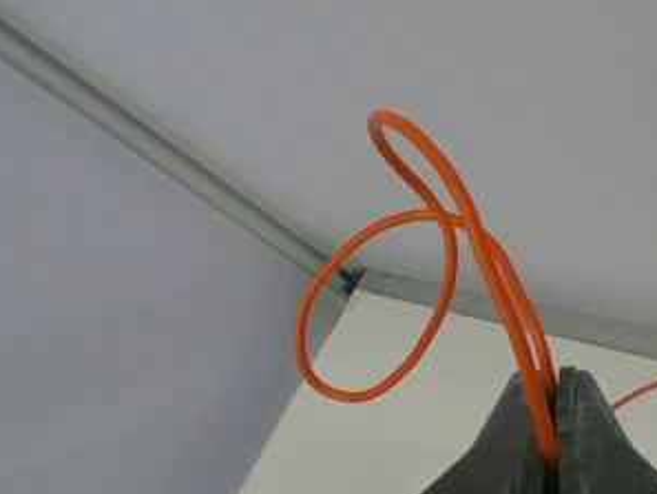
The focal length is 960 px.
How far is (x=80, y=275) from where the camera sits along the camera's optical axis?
83.2 cm

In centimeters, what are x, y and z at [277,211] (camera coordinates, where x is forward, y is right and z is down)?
(88.2, -4.0, -3.2)

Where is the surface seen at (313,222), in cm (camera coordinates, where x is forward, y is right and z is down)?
(86.9, -1.0, -2.3)

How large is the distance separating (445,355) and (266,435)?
239 millimetres

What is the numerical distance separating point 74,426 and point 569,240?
1.518ft

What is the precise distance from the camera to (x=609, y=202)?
1.630ft

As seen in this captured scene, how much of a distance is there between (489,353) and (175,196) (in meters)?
0.31

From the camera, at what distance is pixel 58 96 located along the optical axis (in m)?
0.81

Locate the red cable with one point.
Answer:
(432, 253)

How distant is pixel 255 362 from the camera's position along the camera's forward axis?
0.92 meters

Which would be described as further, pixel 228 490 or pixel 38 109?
pixel 228 490

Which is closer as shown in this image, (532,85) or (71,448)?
(532,85)

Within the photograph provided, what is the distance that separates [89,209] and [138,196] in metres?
0.04

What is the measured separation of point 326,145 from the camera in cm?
66.8

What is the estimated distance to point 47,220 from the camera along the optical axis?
0.81m

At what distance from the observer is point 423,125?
546 millimetres

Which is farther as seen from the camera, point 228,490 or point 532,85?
point 228,490

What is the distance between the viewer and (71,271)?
0.83 m
